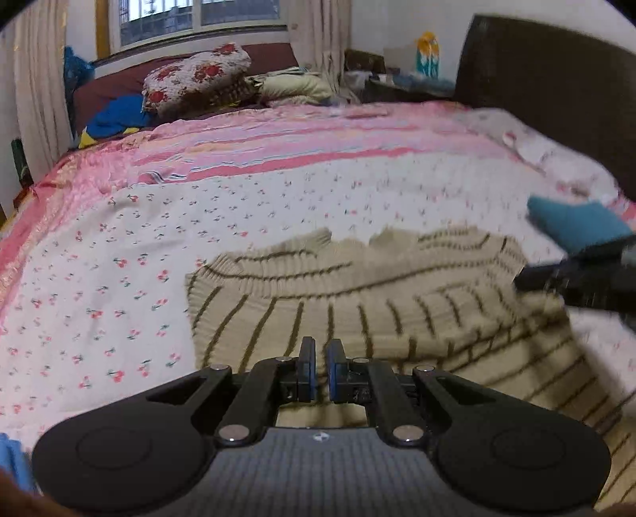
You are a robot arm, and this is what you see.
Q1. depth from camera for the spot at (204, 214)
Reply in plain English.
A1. The camera is separated from the spot at (204, 214) by 396 millimetres.

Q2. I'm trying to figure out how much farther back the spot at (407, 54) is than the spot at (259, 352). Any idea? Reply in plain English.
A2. Relative to the spot at (259, 352), the spot at (407, 54) is further back by 1404 millimetres.

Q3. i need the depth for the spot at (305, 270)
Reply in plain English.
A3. The distance between the lens and the spot at (305, 270) is 300 millimetres.

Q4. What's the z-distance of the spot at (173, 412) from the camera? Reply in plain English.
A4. By my estimate, the spot at (173, 412) is 61 millimetres from the camera.

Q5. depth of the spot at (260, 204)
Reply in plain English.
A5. From the viewpoint of this photo, the spot at (260, 204) is 429 millimetres away.

